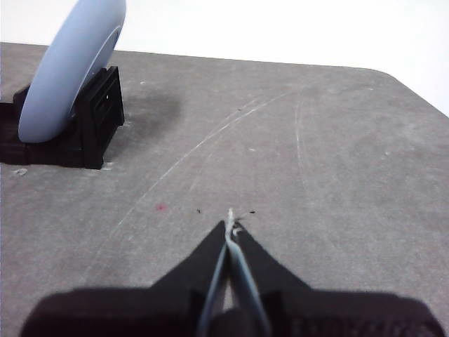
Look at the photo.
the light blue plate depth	27 centimeters.
